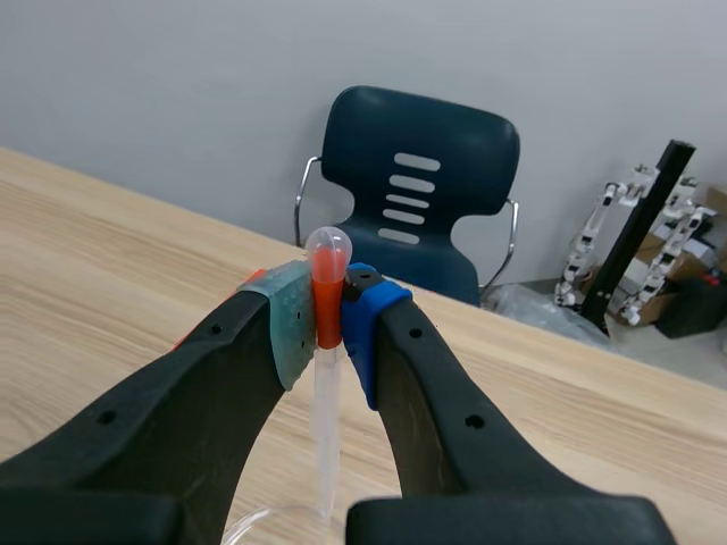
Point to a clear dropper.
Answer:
(326, 410)

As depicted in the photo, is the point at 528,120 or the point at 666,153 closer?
the point at 528,120

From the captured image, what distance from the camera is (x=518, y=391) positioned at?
15.99 inches

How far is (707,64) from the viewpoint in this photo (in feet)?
4.392

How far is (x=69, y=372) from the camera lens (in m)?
0.335

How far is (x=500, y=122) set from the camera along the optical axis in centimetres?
100.7

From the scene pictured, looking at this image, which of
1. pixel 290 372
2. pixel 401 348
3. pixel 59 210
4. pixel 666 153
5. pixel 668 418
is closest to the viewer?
pixel 401 348

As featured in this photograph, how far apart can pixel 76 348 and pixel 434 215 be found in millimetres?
916

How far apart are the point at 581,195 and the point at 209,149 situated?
4.102ft

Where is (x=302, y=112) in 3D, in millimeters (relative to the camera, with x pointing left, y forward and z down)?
(165, 1081, -383)

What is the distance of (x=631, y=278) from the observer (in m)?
1.891

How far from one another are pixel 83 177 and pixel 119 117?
0.484 m

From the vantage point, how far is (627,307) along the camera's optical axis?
180.8 centimetres

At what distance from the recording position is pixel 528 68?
119.7 centimetres

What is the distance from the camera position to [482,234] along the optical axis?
1545 millimetres

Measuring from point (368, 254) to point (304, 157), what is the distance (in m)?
0.305

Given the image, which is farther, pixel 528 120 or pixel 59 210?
pixel 528 120

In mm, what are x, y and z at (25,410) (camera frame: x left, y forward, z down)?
(239, 304, 97)
